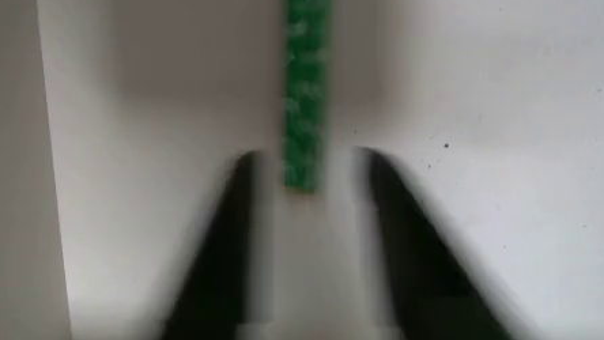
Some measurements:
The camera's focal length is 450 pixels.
Operator: Give the depth of point (x=343, y=98) relative to the camera. Use meters. Just the number.
Robot: 0.159
Operator: What depth does the camera see point (x=501, y=174) at? Use meters. Just the number.
Robot: 0.171
Operator: depth from camera for point (x=129, y=248)
Use meters. Just the number.
Robot: 0.170
Operator: Please report the distance between the lens and point (x=301, y=200). Use meters. Just the number.
Robot: 0.168
